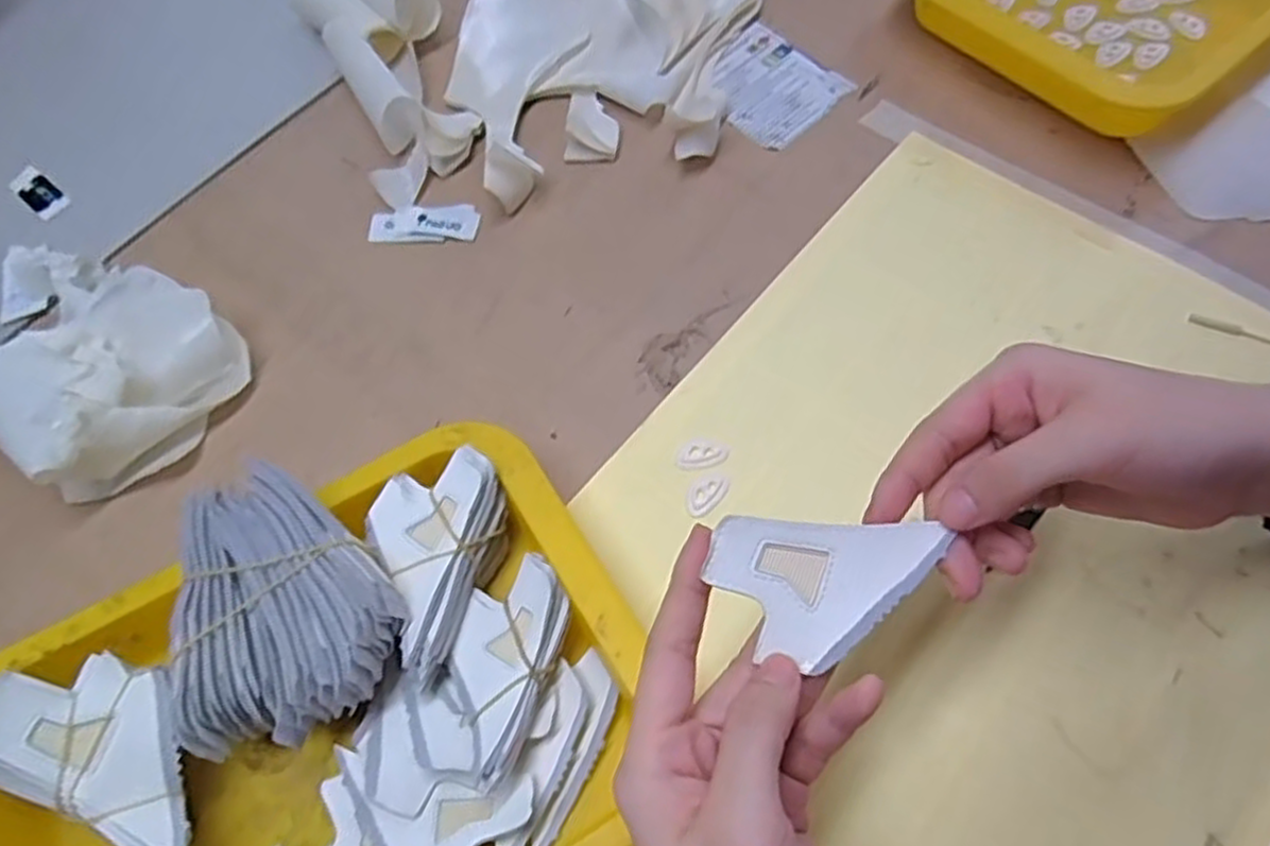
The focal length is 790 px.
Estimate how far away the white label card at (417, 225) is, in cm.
45.8
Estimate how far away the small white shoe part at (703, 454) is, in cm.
38.7
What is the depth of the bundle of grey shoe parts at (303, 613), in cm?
31.1
